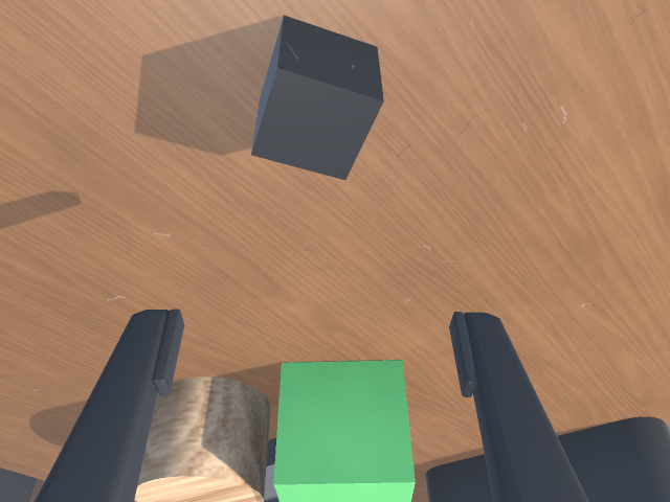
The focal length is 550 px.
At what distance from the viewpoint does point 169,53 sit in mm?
148

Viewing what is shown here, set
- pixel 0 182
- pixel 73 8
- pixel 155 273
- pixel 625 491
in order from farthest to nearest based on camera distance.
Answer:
pixel 625 491, pixel 155 273, pixel 0 182, pixel 73 8

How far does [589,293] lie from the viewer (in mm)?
230

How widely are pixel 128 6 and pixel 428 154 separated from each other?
0.10 m

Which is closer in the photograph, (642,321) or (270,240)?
(270,240)

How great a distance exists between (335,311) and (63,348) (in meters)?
0.13

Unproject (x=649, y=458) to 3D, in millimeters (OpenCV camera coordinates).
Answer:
(175, 116, 304)

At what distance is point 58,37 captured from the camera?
0.14m

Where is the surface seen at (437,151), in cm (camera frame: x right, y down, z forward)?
(3.2, -3.2, 17.4)

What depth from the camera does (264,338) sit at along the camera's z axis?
25.4 cm

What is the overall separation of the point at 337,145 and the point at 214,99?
44mm

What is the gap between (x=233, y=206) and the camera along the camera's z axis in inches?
7.53

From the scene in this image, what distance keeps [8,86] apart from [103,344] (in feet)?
0.45

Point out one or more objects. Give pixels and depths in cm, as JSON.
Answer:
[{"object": "cylinder", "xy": [206, 443], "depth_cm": 25.8}, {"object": "cube", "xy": [317, 99], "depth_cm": 12.9}]

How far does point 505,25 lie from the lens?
0.470 feet

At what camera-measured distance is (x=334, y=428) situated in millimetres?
246

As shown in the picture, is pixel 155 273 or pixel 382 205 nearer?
pixel 382 205

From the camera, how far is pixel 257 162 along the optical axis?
177 mm
